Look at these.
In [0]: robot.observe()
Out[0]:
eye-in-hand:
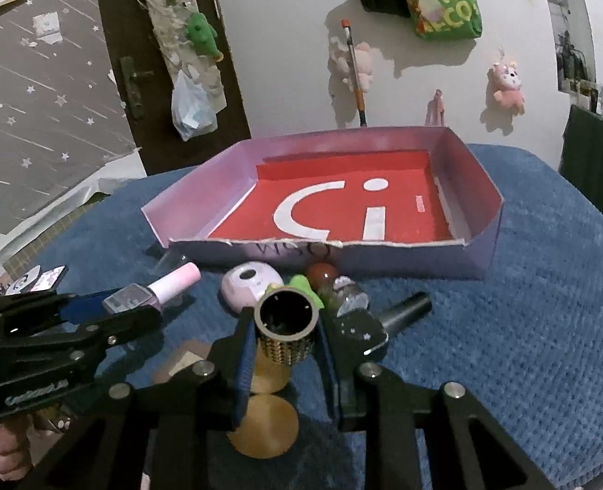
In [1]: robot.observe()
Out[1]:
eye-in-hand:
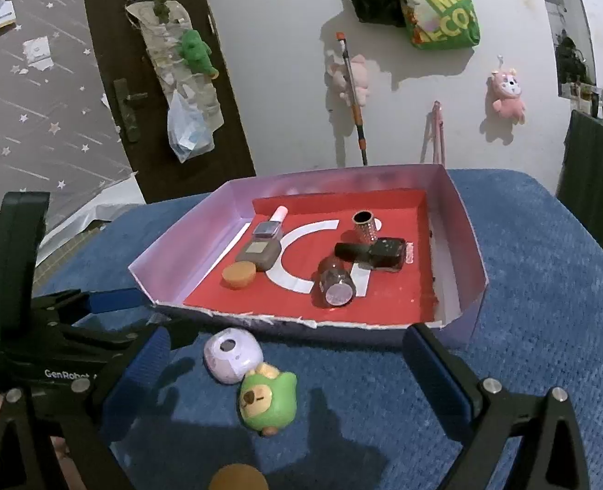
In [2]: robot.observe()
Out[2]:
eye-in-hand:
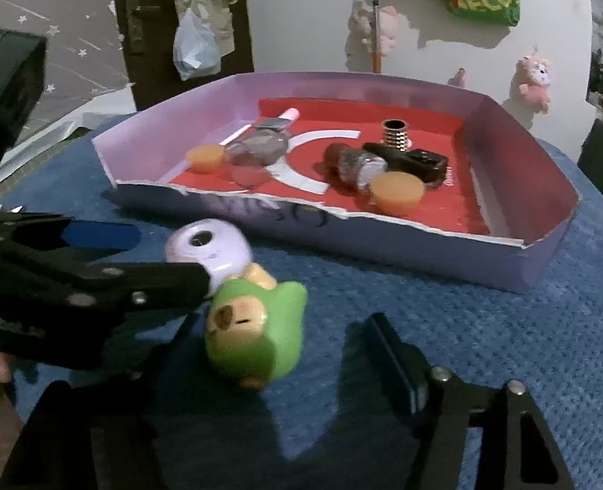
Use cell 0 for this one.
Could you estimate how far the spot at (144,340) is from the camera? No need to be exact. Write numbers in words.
Eight inches
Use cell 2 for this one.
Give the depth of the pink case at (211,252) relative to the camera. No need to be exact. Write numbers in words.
Five inches
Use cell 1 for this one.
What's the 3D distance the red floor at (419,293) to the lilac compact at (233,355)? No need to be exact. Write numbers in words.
Seven inches
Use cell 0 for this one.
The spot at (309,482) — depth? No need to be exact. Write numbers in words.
Four inches
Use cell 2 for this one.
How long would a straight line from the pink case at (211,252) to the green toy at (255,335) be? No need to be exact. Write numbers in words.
Two inches
